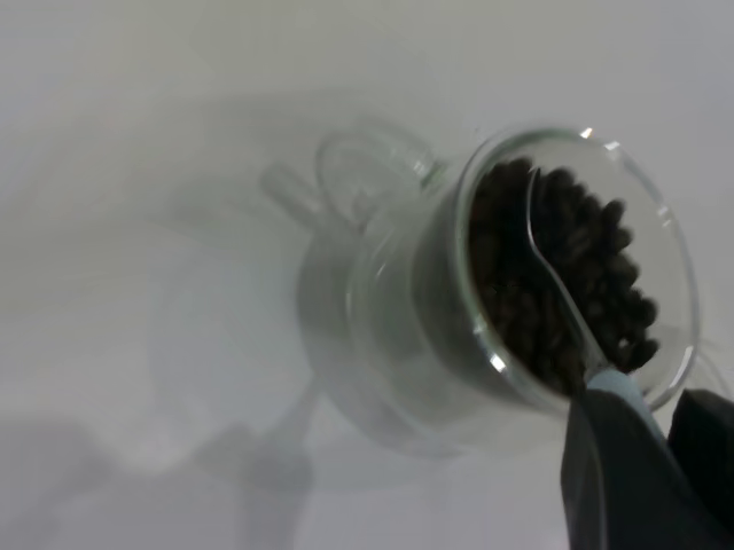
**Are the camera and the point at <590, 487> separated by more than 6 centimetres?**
yep

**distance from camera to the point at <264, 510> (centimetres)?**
22.2 centimetres

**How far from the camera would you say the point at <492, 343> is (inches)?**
7.2 inches

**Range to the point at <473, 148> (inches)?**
11.9 inches

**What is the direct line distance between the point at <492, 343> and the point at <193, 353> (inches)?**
3.9 inches

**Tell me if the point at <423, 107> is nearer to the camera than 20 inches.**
yep

